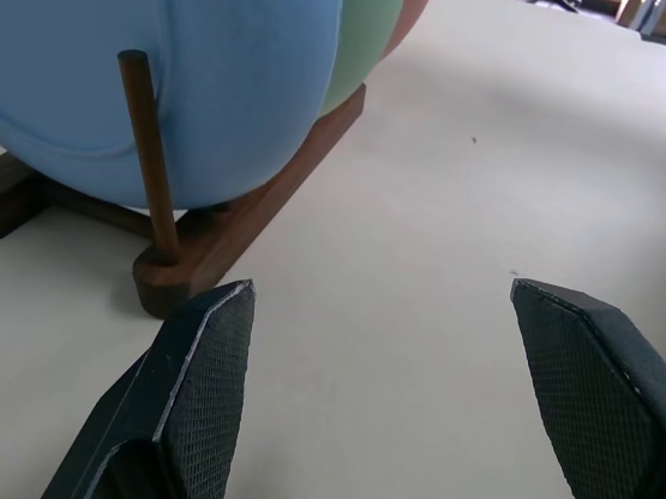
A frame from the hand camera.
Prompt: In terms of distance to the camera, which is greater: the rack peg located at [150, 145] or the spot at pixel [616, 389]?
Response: The rack peg located at [150, 145].

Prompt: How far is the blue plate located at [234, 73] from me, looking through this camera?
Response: 13.2 centimeters.

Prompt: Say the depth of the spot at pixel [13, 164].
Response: 22.4 centimeters.

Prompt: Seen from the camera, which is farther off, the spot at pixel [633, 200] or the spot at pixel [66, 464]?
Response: The spot at pixel [633, 200].

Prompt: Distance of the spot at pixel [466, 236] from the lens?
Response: 25.4 centimeters.

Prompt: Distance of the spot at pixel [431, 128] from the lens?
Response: 34.0 centimeters.

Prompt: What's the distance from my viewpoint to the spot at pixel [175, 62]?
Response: 13.0 centimeters.

